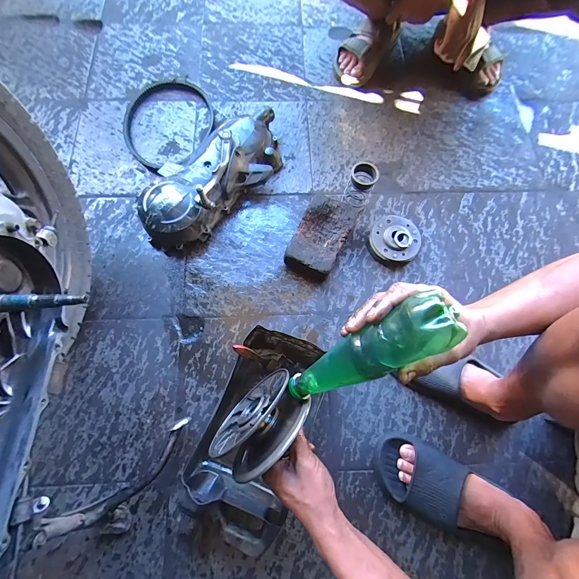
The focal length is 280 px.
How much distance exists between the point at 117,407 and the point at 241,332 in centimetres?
27.2

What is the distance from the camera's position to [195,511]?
1.395 ft

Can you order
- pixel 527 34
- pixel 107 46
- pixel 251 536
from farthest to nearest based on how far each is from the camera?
1. pixel 527 34
2. pixel 107 46
3. pixel 251 536

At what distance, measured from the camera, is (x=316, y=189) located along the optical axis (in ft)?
2.290

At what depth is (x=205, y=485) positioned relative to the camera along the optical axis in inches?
19.11

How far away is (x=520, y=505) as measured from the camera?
44.3 cm

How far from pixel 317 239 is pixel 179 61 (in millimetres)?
662

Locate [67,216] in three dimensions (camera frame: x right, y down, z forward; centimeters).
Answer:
(-40.9, -13.5, 52.3)

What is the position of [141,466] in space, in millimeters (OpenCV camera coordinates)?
(-270, 324, 518)

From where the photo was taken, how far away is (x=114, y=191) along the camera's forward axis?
0.673 meters

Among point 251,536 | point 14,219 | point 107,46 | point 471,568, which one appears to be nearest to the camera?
point 14,219

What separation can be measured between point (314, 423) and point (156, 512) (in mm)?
315

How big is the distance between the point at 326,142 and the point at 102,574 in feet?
3.216

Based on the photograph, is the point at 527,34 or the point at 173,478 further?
the point at 527,34

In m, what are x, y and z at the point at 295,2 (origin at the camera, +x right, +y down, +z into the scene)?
(0.019, -0.865, 0.854)

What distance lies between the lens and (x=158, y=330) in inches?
23.19

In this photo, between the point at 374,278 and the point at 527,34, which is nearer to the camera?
the point at 374,278

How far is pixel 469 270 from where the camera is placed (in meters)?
0.644

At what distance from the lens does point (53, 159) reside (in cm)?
48.4

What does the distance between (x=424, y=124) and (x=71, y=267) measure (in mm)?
894

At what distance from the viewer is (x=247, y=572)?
0.477m

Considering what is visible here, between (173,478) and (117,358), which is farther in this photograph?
(117,358)

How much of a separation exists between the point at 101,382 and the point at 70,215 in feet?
1.061
